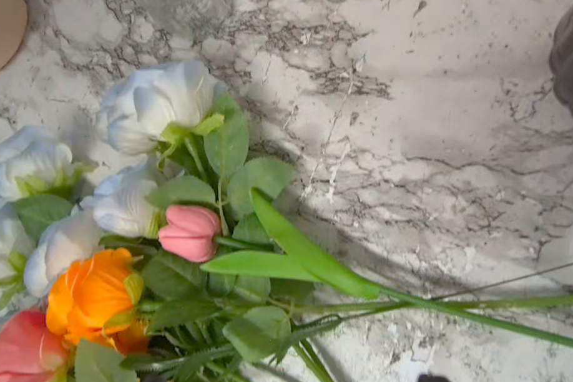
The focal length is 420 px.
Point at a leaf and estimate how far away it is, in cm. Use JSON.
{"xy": [257, 332], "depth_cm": 25.4}
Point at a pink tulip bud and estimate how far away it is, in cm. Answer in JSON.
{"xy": [186, 236], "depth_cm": 27.4}
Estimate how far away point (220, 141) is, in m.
0.296
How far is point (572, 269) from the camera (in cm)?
25.9
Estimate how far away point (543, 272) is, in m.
0.256
